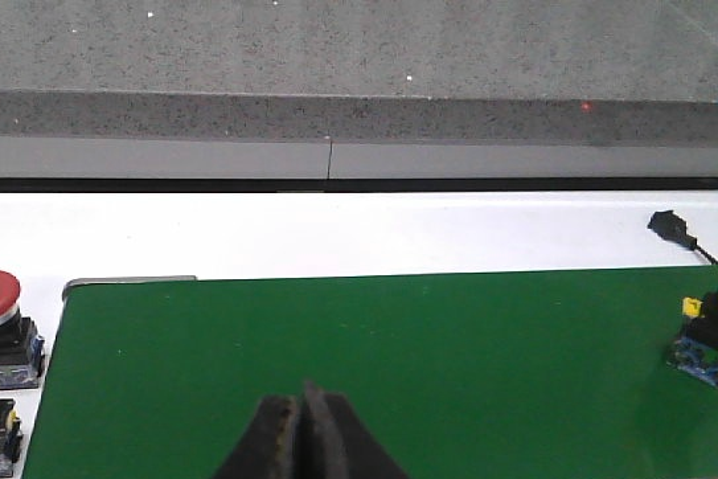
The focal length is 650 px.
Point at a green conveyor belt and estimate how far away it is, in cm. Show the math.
Pixel: (495, 380)
Endpoints: (41, 403), (665, 366)
Apparent span = √((665 − 41)² + (403 − 366)²) = 625 px
Actual span ≈ 33.5 cm
Depth = focal length × actual span / apparent span = 650 × 33.5 / 625 = 34.8 cm
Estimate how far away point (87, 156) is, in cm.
55.3
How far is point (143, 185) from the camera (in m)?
0.579
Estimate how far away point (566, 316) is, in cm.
38.7
